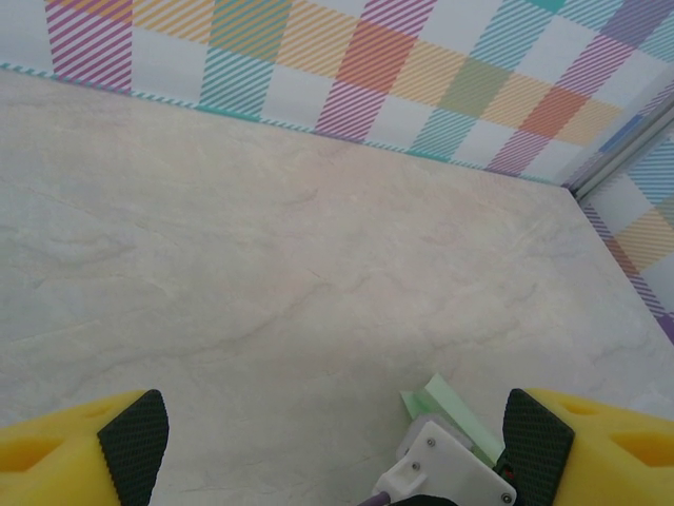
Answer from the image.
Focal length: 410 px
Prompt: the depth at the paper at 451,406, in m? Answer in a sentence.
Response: The range from the camera to the paper at 451,406 is 0.425 m.

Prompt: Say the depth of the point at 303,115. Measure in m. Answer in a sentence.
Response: The point at 303,115 is at a depth of 0.621 m.

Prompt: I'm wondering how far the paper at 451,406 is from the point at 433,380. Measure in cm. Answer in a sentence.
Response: A straight line from the point at 433,380 to the paper at 451,406 would be 3.1 cm long.

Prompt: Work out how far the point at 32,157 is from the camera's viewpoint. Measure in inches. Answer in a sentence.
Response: The distance between the lens and the point at 32,157 is 16.6 in.

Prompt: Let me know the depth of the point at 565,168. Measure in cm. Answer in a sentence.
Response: Along the camera's viewing axis, the point at 565,168 is 82.7 cm out.

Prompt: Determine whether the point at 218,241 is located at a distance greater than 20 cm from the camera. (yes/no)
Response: Yes

